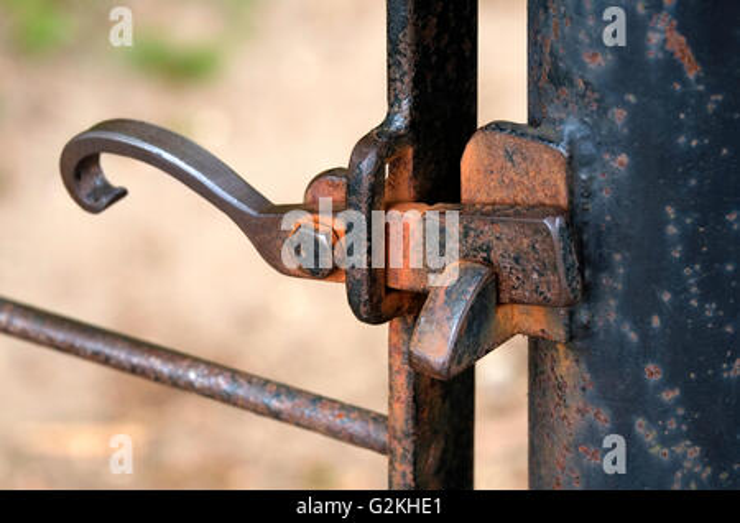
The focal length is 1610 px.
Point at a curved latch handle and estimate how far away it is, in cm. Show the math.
Pixel: (181, 170)
Opposite edges: (69, 140), (290, 232)
Apparent size = √((290 - 69)² + (232 - 140)²) = 239 px
Physical size ≈ 9.1 cm
Distance = focal length · physical size / apparent size = 1610 · 9.1 / 239 = 61.3 cm
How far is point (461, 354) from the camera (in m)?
0.555
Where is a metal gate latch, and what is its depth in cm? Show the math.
Pixel: (466, 288)
Opposite edges: (61, 160), (579, 278)
Apparent size = √((579 - 61)² + (278 - 160)²) = 531 px
Physical size ≈ 18.8 cm
Distance = focal length · physical size / apparent size = 1610 · 18.8 / 531 = 57.0 cm
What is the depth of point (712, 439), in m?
0.572
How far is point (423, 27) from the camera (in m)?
0.581
